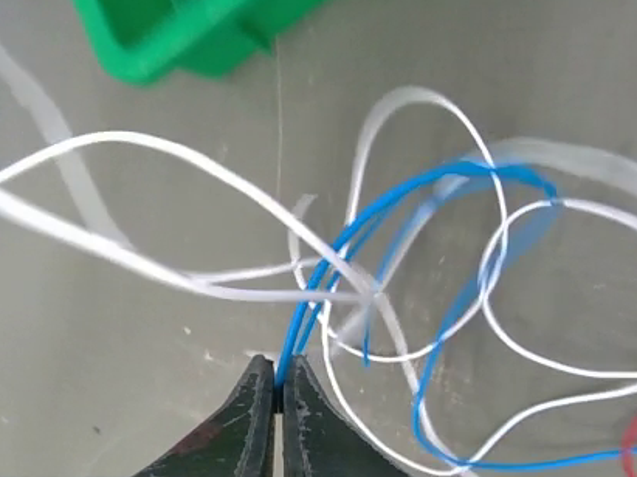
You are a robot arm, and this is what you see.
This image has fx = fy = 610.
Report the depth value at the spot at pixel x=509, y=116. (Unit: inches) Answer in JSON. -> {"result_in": 9.3}
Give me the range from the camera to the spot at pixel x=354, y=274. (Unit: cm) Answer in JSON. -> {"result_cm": 25.5}
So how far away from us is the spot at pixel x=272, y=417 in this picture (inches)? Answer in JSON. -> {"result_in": 4.1}
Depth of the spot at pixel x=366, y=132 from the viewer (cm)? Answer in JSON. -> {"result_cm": 25.9}
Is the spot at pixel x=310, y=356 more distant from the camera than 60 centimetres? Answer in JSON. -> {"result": false}
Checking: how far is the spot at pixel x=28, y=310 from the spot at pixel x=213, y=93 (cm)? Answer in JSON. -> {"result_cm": 16.2}
